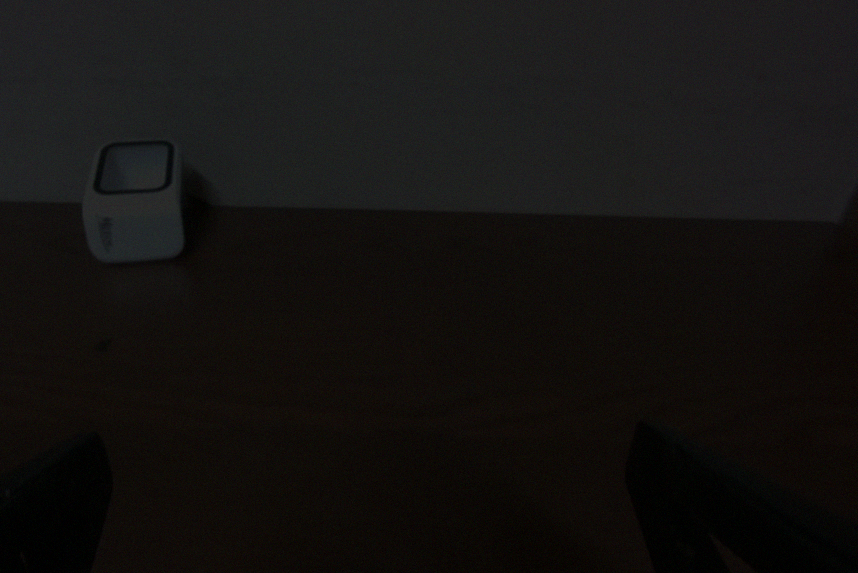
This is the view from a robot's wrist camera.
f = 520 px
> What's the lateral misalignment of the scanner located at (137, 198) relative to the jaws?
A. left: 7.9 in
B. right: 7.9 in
A. left: 7.9 in
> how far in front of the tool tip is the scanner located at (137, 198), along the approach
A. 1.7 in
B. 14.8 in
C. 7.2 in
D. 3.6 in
B. 14.8 in
